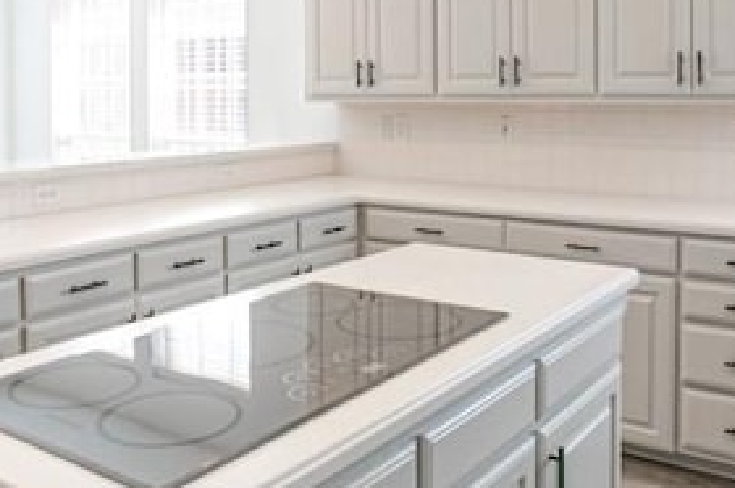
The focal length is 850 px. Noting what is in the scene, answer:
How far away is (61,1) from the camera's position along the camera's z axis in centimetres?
605

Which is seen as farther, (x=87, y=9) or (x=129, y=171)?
(x=87, y=9)

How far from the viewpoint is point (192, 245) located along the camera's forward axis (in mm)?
3116

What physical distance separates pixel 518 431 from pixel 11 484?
92cm

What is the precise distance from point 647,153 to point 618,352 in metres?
1.79

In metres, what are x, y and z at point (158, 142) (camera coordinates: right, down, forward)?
(-1.40, -0.70, 5.71)

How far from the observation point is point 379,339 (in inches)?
64.1

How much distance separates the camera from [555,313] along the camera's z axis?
1.78 m

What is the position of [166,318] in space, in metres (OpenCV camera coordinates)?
(-0.42, 0.15, 1.82)

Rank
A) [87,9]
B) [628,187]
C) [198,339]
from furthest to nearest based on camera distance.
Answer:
[87,9] → [628,187] → [198,339]

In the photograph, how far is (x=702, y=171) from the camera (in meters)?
3.53

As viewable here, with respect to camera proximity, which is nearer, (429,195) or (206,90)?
(429,195)

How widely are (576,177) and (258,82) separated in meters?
2.09

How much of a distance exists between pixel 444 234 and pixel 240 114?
209 centimetres

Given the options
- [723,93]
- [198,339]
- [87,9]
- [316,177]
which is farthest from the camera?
[87,9]

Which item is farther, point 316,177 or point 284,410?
point 316,177

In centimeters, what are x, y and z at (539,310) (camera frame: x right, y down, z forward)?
(36, 13, 181)

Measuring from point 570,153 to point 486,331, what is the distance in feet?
7.76

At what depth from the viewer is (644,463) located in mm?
3276

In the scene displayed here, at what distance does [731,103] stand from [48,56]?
4.90 meters

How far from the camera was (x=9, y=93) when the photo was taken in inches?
254

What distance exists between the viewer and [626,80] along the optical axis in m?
3.33

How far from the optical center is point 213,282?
321cm
